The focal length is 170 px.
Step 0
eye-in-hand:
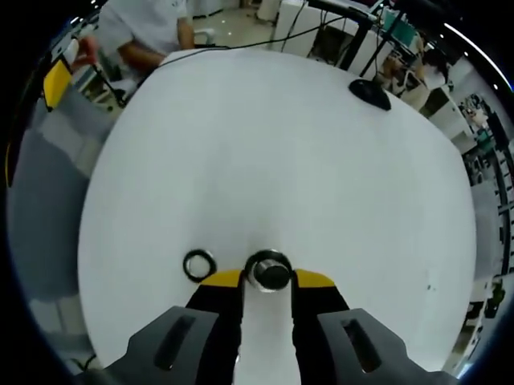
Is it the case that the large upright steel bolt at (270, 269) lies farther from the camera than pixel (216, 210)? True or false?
False
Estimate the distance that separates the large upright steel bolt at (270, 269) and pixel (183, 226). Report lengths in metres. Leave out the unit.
0.102
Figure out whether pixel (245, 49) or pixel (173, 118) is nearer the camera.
pixel (173, 118)
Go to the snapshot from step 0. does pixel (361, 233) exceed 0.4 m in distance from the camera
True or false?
False
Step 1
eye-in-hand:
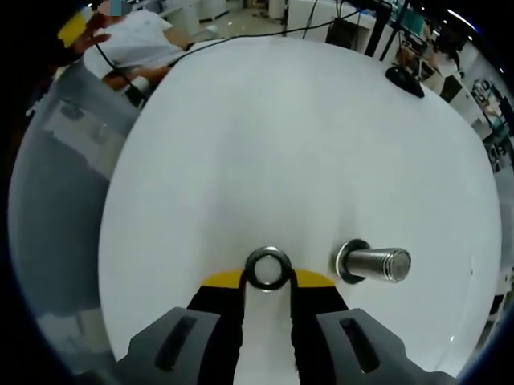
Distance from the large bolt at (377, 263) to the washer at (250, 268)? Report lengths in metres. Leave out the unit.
0.086
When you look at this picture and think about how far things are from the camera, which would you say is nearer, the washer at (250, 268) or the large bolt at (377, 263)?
large bolt
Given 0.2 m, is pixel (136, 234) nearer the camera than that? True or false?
True
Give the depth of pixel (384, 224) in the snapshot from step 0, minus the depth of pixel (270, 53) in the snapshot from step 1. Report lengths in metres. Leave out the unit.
-0.030
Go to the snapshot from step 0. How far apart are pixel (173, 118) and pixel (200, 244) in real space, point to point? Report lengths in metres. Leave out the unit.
0.169
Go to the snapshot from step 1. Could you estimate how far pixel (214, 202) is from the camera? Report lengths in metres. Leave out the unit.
0.138
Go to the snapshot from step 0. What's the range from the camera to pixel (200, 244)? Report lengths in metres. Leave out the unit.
0.153
